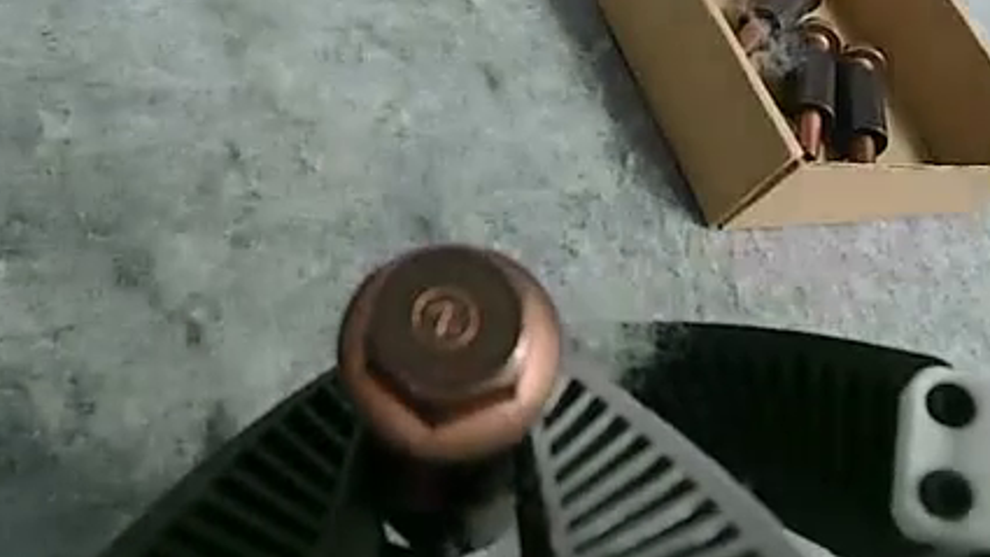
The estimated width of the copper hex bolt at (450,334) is 2.3 centimetres.
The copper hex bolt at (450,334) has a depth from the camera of 10.6 centimetres.
